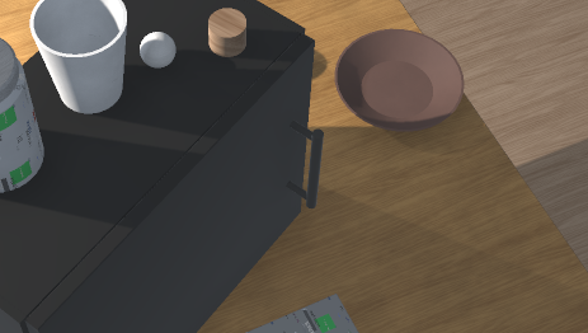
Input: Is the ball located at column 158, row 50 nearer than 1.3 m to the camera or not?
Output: yes
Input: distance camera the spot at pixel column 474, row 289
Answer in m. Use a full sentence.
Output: Along the camera's viewing axis, the spot at pixel column 474, row 289 is 1.21 m out.
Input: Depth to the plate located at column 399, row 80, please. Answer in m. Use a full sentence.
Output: The z-distance from the camera to the plate located at column 399, row 80 is 1.36 m.
